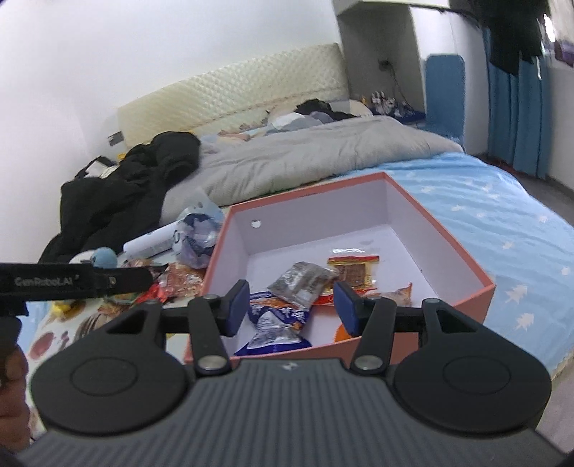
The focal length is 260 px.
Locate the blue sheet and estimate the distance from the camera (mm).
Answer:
(502, 216), 443 mm

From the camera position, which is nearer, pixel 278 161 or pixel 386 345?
pixel 386 345

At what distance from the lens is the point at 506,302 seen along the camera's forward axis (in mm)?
276

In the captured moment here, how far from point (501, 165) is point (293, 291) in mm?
2270

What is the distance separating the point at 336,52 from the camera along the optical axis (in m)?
1.709

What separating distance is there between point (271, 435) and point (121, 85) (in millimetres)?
2417

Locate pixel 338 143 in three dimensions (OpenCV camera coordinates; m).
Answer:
(0.155, -0.260, 0.837)

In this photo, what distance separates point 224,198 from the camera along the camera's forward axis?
770mm

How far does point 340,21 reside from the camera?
1.579 m

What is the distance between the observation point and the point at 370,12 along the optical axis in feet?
4.664

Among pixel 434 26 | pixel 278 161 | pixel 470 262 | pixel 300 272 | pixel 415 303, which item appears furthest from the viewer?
pixel 434 26

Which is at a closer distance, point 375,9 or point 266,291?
point 266,291

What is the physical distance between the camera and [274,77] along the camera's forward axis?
174.8cm

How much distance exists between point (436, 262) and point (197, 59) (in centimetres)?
209.2

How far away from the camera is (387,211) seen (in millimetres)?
511

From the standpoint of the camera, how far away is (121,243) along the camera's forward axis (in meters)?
0.667

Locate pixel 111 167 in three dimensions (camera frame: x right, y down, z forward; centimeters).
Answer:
(-144.9, -44.2, 175.8)

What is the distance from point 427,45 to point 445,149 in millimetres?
1215
